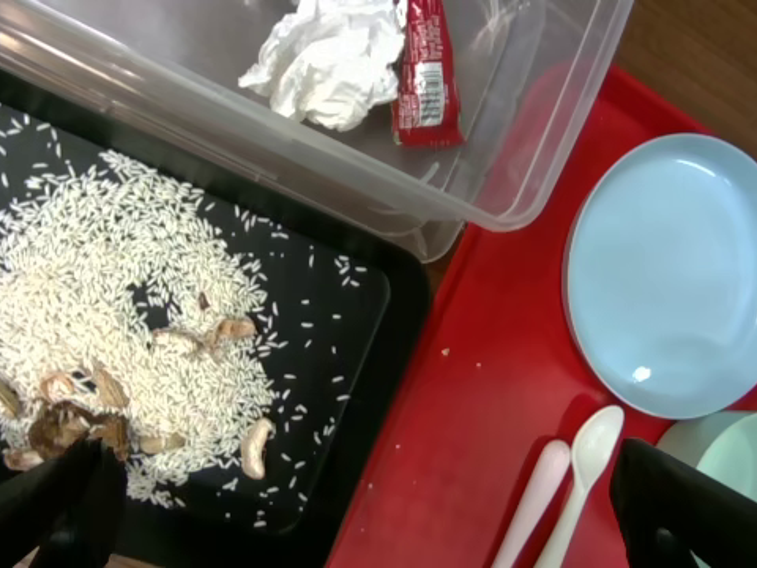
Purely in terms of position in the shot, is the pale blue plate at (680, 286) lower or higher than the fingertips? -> higher
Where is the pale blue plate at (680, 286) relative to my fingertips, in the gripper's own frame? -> 21.7 cm right, 8.3 cm down and 24.7 cm forward
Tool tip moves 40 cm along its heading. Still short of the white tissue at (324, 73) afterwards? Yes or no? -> no
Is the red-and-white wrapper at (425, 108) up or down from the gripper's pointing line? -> up
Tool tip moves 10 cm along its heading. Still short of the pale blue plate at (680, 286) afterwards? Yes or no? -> yes
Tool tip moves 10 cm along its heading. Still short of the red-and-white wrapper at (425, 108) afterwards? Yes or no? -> yes
